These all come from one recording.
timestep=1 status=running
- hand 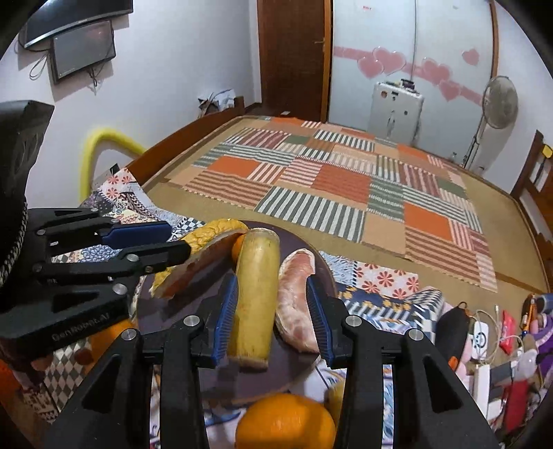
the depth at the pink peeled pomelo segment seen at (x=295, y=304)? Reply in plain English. About 16.5 cm from the camera.
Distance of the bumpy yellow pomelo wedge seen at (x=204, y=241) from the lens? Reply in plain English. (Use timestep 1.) That's 17.8 cm.
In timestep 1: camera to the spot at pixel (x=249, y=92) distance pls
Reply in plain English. Estimated at 226.7 cm.
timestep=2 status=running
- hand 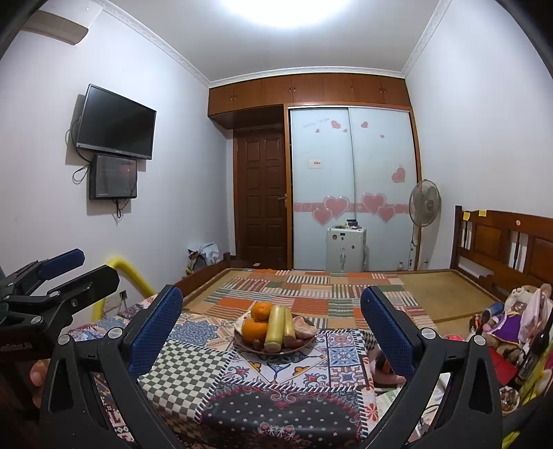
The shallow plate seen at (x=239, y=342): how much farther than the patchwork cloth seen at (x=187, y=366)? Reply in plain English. The shallow plate seen at (x=239, y=342) is farther by 7.6 cm.
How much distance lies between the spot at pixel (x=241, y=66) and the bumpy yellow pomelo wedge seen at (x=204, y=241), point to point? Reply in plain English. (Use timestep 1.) roughly 255.4 cm
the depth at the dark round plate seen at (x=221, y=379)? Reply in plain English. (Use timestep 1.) Roughly 13.8 cm.
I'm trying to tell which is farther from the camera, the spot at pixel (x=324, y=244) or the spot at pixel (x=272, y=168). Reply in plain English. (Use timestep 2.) The spot at pixel (x=272, y=168) sits farther back.
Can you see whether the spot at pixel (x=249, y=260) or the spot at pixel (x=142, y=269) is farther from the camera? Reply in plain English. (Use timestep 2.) The spot at pixel (x=249, y=260), by depth.
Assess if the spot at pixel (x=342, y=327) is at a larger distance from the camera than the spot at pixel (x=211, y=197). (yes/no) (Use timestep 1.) No.
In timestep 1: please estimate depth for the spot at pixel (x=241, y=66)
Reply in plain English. Maybe 189.9 cm.
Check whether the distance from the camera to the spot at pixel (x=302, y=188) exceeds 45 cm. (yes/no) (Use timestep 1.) Yes.
